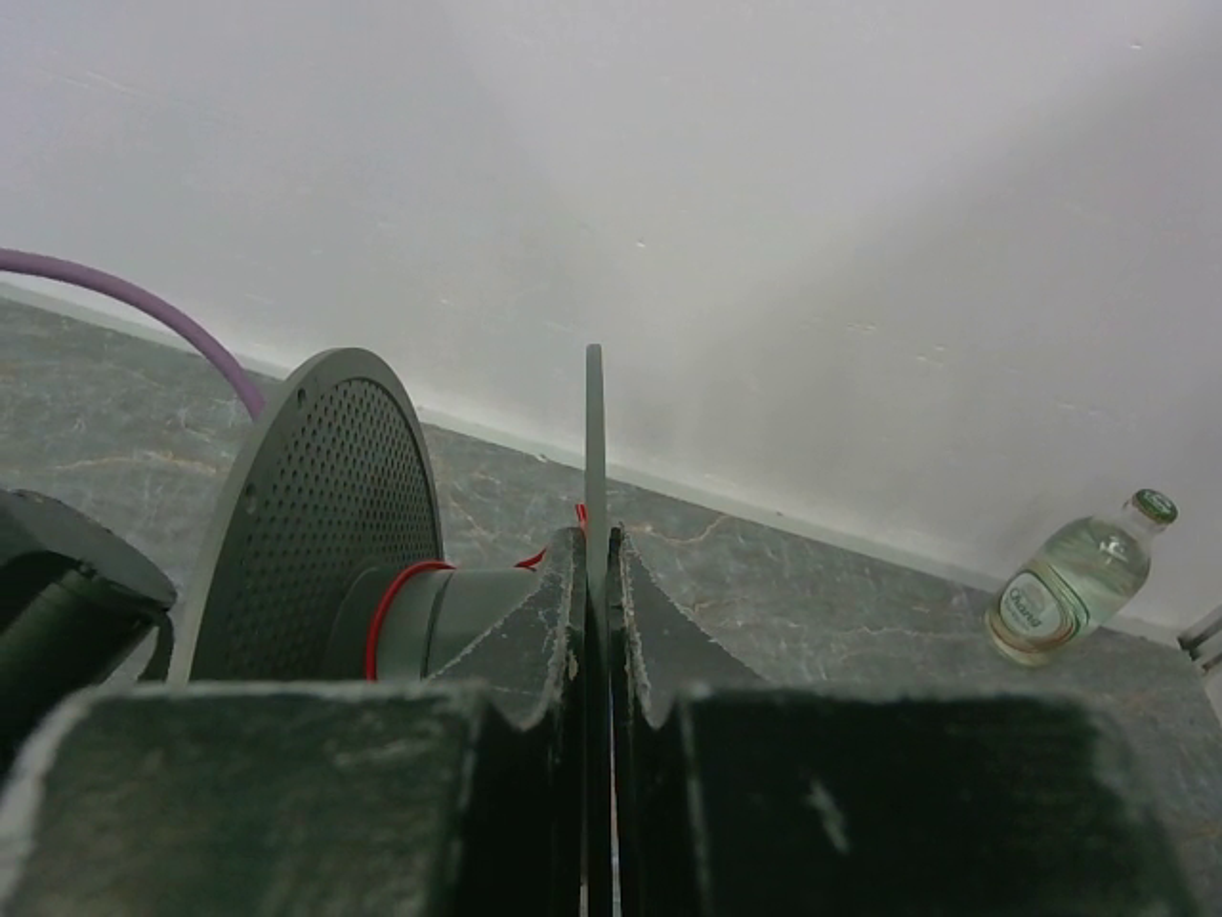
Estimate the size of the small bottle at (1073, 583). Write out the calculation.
Real size ≈ 16.8 cm
Opposite edges: (1004, 653), (1162, 495)
Size in pixels = √((1162 − 1004)² + (653 − 495)²) = 223 px
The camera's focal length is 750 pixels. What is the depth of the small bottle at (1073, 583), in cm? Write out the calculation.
Depth = focal length × real size / size in pixels = 750 × 16.8 / 223 = 56.5 cm
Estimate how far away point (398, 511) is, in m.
0.221
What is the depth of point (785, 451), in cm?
63.4
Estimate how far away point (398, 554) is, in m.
0.218
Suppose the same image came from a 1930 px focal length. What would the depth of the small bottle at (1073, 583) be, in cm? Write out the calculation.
Depth = focal length × real size / size in pixels = 1930 × 16.8 / 223 = 145.4 cm
